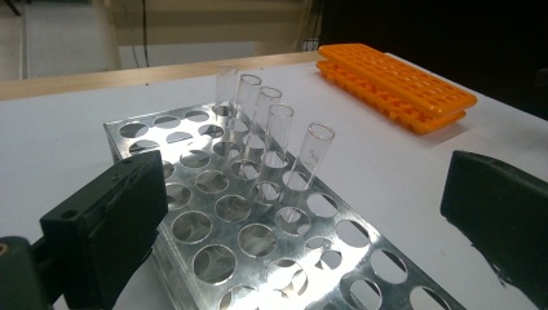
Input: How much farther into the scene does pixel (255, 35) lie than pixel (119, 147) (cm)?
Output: 155.8 cm
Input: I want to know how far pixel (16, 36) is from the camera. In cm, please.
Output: 208.5 cm
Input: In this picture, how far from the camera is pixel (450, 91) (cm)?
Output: 42.7 cm
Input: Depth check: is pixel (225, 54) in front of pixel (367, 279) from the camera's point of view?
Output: no
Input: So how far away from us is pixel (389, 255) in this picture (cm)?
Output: 14.8 cm
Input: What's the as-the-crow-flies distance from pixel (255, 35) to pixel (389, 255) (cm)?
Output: 178.7 cm
